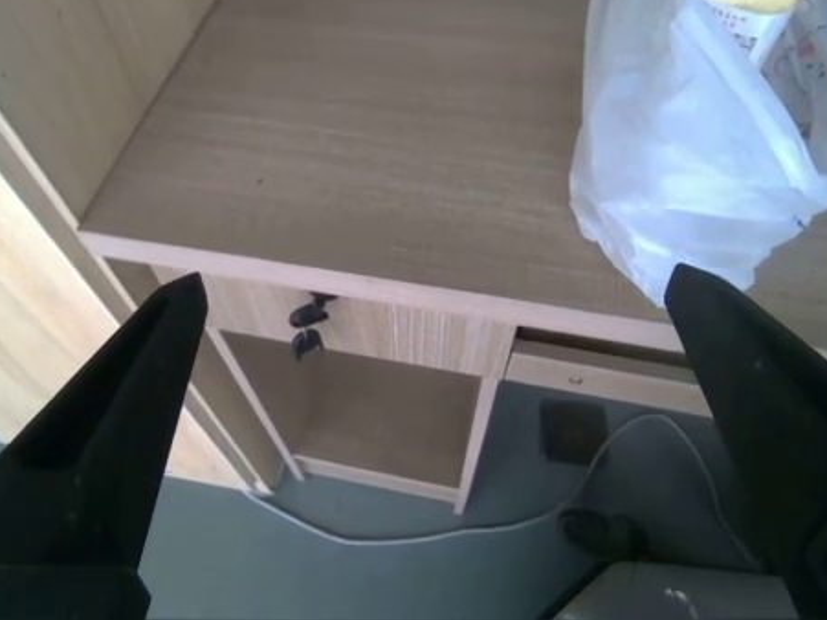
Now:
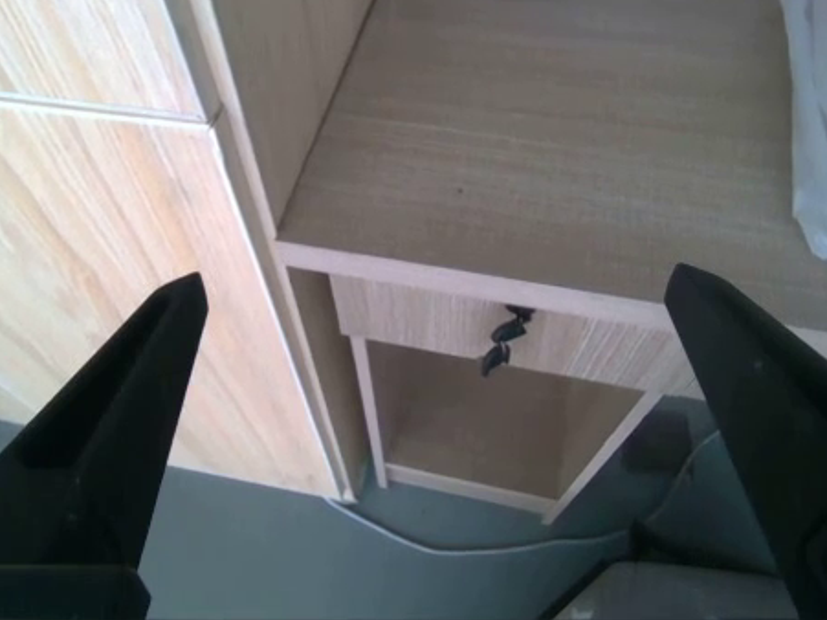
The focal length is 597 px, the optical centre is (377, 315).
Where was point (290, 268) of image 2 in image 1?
[107, 258]
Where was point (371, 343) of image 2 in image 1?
[225, 334]
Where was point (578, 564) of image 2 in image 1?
[487, 553]
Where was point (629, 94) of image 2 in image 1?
[445, 85]
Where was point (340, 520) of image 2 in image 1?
[260, 512]
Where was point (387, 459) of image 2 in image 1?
[296, 451]
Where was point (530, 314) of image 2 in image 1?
[329, 299]
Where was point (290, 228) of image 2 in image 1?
[93, 218]
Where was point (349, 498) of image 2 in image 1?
[263, 489]
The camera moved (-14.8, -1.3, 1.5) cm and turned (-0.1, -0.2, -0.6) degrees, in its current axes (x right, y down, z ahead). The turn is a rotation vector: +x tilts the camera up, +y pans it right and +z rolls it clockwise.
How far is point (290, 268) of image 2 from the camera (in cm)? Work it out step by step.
In image 1: (107, 258)
Lens distortion: small
With the camera's turn undone = (107, 258) rotated by (0.1, 0.2, 0.6) degrees = (110, 254)
Parallax in x = 110 − 290 = -180 px
Pixels from centre = 110 − 377 = -267 px
Depth = (focal length × move right − pixels from centre × move ahead) ÷ parallax = (597 × (-14.8) − (-267) × 1.5) ÷ (-180) = (-8835.6 − (-400.5)) ÷ (-180) = -8435.1 ÷ (-180) = 46.9 cm
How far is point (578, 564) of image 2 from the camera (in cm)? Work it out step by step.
In image 1: (487, 553)
Lens distortion: small
With the camera's turn undone = (487, 553) rotated by (0.1, 0.2, 0.6) degrees = (487, 553)
Parallax in x = 487 − 578 = -91 px
Pixels from centre = 487 − 377 = 110 px
Depth = (focal length × move right − pixels from centre × move ahead) ÷ parallax = (597 × (-14.8) − 110 × 1.5) ÷ (-91) = (-8835.6 − 165) ÷ (-91) = -9000.6 ÷ (-91) = 98.9 cm
